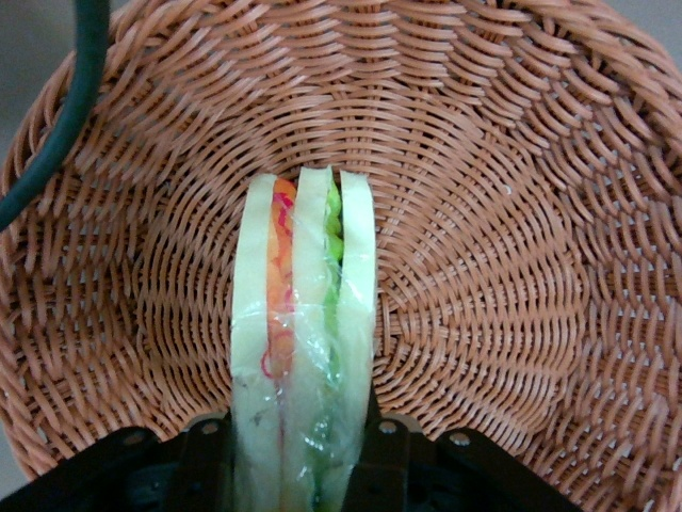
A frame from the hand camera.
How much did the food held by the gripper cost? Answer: I can't tell its price from the photo.
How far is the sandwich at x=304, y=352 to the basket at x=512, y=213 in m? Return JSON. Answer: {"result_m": 0.115}
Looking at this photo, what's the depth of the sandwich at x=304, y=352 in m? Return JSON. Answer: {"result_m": 0.126}
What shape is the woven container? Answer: The woven container is round.
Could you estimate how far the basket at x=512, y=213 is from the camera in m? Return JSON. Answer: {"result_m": 0.184}
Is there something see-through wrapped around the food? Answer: Yes, it looks like it's covered in clear plastic wrap.
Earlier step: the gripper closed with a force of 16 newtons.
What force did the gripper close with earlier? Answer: 16 newtons
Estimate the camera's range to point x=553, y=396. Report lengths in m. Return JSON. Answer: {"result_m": 0.200}
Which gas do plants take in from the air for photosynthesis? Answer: Carbon dioxide
